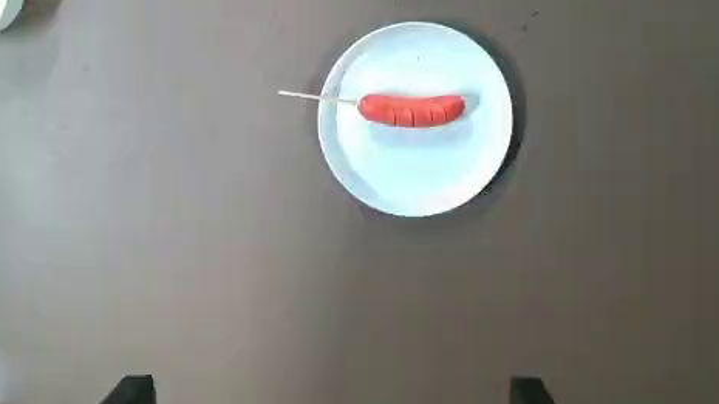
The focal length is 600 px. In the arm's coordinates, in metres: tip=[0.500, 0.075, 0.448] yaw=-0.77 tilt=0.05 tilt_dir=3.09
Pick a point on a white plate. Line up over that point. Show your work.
White plate: pixel (404, 171)
Spot straight below the gripper: (381, 160)
Gap right in the image ≈ 0.022 m
Gap up in the image ≈ -0.010 m
Image right, in the arm's axes = (cos(yaw), sin(yaw)) = (cos(-0.77), sin(-0.77)) = (0.718, -0.696)
Image up, in the arm's axes = (-sin(yaw), cos(yaw)) = (0.696, 0.718)
Move = gap right · image right + gap up · image up = 0.022 · (0.718, -0.696) + (-0.010) · (0.696, 0.718) = (0.009, -0.022) m
Goal = tip + move = (0.500, 0.075) + (0.009, -0.022) = (0.509, 0.053) m
Distance to move = √(0.009² + (-0.022)²) = 0.024 m
Lined up before the move (within 0.02 m)? 0.024 ≥ 0.02, so no
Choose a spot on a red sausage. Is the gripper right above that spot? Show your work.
Red sausage: pixel (384, 109)
Spot straight below the gripper: (381, 160)
Gap right in the image ≈ 0.004 m
Gap up in the image ≈ 0.052 m
Image right, in the arm's axes = (cos(yaw), sin(yaw)) = (cos(-0.77), sin(-0.77)) = (0.718, -0.696)
Image up, in the arm's axes = (-sin(yaw), cos(yaw)) = (0.696, 0.718)
Move = gap right · image right + gap up · image up = 0.004 · (0.718, -0.696) + 0.052 · (0.696, 0.718) = (0.039, 0.035) m
Goal = tip + move = (0.500, 0.075) + (0.039, 0.035) = (0.539, 0.110) m
Distance to move = √(0.039² + 0.035²) = 0.052 m
Lined up (within 0.02 m)? 0.052 ≥ 0.02, so no
